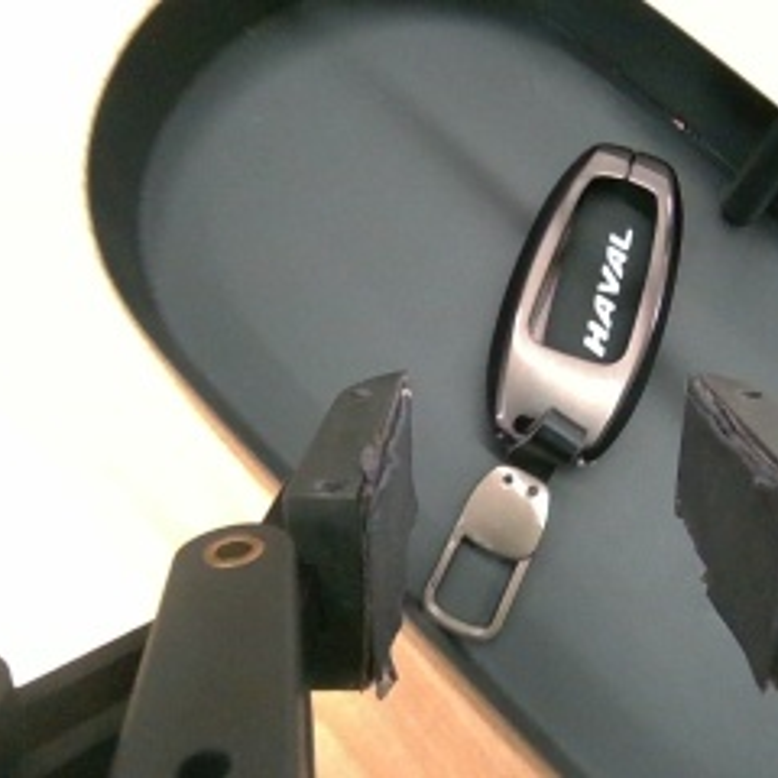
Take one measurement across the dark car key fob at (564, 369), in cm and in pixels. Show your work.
Actual span ~ 13.5 cm
Opposite edges: (476, 636), (637, 153)
Apparent span = sqrt((637 - 476)**2 + (636 - 153)**2) = 509 px
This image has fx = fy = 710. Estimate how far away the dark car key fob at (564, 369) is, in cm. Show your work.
Depth = focal length * actual span / apparent span = 710 * 13.5 / 509 = 18.8 cm
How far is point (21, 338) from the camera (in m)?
0.19
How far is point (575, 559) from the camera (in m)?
0.18
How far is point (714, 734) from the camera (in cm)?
16.9
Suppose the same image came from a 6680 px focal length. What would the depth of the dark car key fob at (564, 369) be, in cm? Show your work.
Depth = focal length * actual span / apparent span = 6680 * 13.5 / 509 = 177.2 cm
